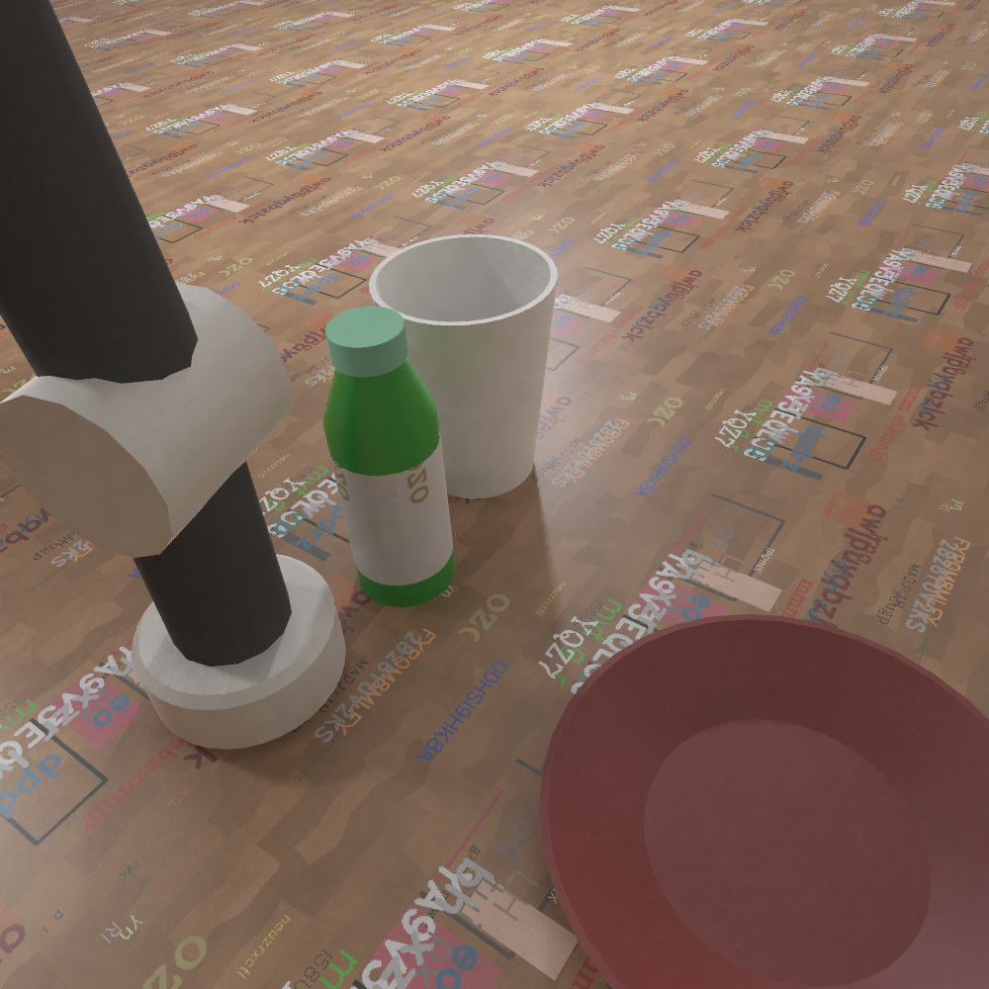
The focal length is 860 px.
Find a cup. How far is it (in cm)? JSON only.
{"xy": [480, 355], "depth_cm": 38.0}
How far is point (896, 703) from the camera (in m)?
0.329
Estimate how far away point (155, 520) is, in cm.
25.9
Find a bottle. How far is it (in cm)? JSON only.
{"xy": [387, 460], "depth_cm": 33.9}
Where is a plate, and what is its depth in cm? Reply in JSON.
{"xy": [770, 814], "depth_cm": 31.1}
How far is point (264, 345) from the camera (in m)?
0.286
